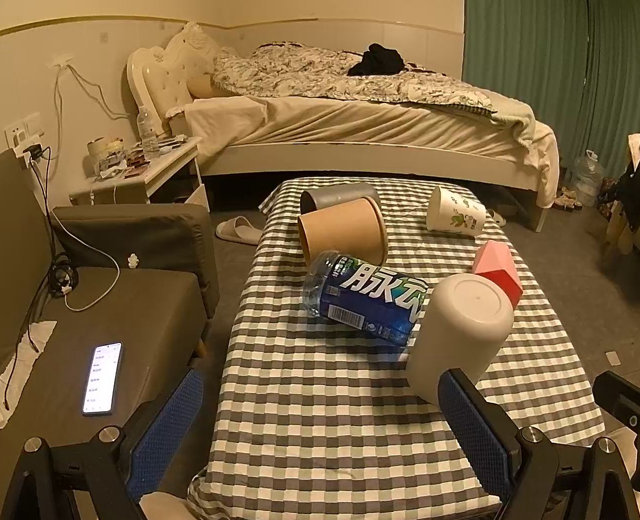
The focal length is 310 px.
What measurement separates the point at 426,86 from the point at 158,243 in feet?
4.188

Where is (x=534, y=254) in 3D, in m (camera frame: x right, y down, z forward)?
(1.087, -0.051, 1.282)

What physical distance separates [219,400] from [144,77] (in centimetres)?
148.5

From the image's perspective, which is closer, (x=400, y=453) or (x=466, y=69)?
(x=400, y=453)

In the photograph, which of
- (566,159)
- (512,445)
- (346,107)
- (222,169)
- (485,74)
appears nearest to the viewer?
(512,445)

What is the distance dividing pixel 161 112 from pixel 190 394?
1551 millimetres

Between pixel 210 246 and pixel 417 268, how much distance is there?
0.552m

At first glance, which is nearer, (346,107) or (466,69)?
(346,107)

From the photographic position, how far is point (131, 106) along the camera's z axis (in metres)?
1.150

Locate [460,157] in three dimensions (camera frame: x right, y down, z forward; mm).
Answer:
(646, -485, 1265)

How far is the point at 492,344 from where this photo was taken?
7.22 inches

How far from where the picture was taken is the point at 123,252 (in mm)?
719

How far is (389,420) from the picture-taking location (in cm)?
22.6

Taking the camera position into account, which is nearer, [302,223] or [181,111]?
[302,223]

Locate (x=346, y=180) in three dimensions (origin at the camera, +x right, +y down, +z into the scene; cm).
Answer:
(5.3, -16.0, 60.1)

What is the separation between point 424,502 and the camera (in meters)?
0.165

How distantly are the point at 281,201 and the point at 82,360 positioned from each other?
529 millimetres

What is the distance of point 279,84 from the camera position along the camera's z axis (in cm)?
133.5

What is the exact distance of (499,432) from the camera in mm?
64

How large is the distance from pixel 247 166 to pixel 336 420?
51.33 inches

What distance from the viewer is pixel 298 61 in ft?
5.218

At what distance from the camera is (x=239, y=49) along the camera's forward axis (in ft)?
7.304

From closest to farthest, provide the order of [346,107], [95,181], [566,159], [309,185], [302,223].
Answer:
[302,223], [309,185], [95,181], [346,107], [566,159]
